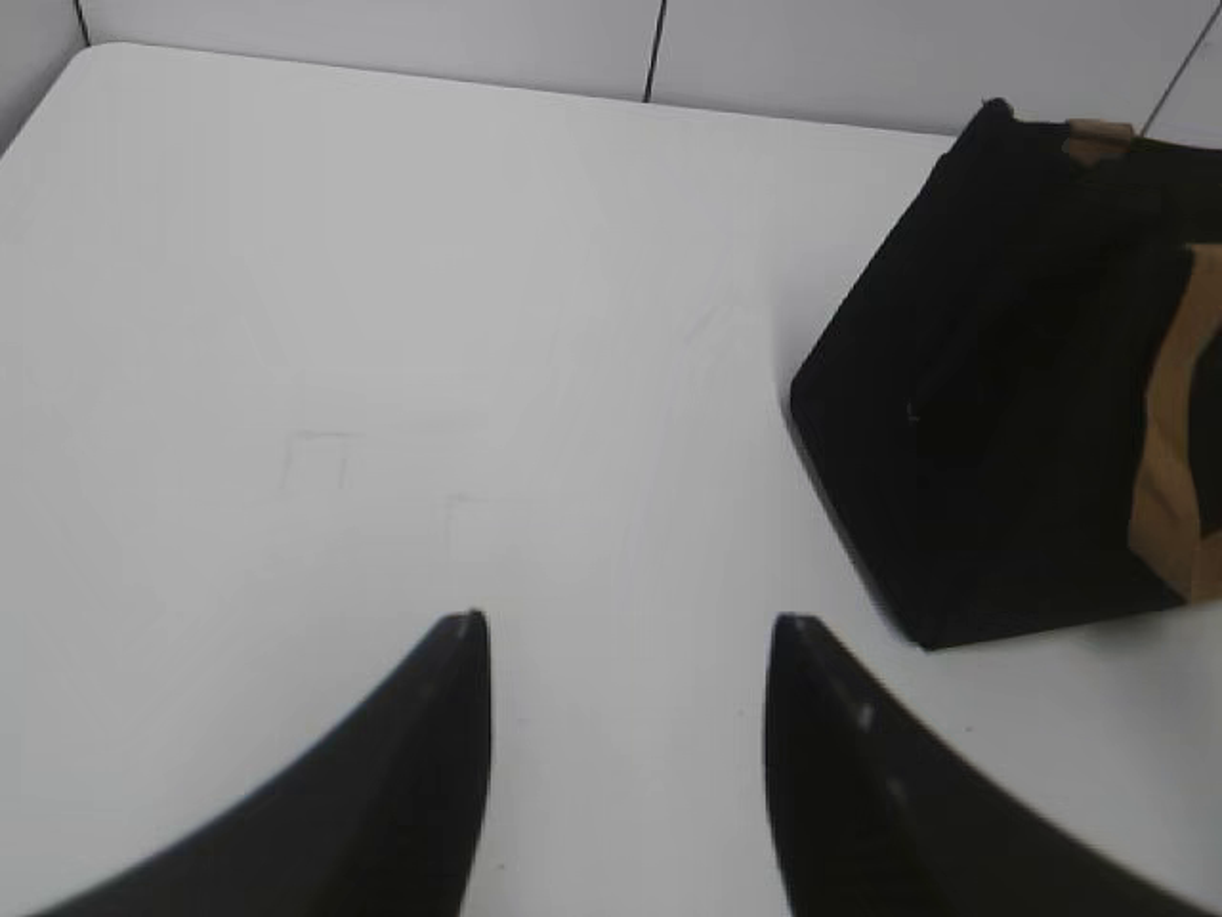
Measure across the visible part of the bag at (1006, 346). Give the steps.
Actual span ≈ 21.9 cm
Edges: (1006, 104), (1006, 635)
Span in the image = 635 - 104 = 531 px
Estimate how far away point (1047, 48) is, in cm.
67.4
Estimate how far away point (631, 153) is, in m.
0.670
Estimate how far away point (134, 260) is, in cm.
53.0
